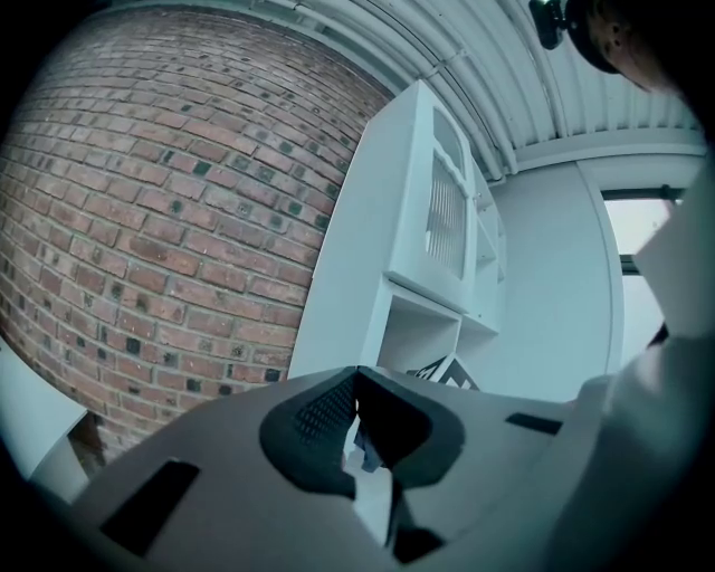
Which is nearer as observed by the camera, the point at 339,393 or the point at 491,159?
the point at 339,393

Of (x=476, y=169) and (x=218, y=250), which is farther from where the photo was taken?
(x=476, y=169)

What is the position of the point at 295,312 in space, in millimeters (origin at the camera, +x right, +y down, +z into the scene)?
(-168, 77, 444)

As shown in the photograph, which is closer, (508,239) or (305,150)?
(305,150)

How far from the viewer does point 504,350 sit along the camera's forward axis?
0.716 metres

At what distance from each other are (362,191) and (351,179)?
0.123 m

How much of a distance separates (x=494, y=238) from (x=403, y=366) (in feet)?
2.401

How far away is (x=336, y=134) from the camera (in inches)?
19.75

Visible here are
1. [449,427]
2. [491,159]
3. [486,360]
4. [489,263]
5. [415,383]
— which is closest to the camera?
[449,427]

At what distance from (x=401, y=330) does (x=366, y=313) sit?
32.3 cm

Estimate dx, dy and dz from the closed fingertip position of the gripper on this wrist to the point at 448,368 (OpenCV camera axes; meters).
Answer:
(0.084, 0.031, 0.037)

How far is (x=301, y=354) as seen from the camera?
1.108ft

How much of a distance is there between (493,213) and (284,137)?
97.3cm

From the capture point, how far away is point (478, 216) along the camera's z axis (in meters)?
0.746

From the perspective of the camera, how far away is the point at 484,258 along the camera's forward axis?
675mm

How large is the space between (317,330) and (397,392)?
254mm

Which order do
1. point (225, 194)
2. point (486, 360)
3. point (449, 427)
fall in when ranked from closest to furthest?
point (449, 427) → point (225, 194) → point (486, 360)

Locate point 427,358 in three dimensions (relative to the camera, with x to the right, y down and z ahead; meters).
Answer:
(0.183, 0.192, 0.397)

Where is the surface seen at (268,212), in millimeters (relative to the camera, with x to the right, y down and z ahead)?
(-232, -189, 396)

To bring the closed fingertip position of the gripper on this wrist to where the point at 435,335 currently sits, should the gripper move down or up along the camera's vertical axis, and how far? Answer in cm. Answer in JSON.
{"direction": "down", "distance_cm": 8.0}

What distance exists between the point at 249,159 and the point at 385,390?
57.1cm

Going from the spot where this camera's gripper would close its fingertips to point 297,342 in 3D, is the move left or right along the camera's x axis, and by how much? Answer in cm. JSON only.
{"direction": "left", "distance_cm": 14.5}

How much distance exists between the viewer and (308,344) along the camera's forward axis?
319mm

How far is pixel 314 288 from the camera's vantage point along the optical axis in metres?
0.376

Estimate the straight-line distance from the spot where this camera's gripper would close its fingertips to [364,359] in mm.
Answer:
95

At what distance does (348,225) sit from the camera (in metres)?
0.334

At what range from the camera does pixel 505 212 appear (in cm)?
106.4
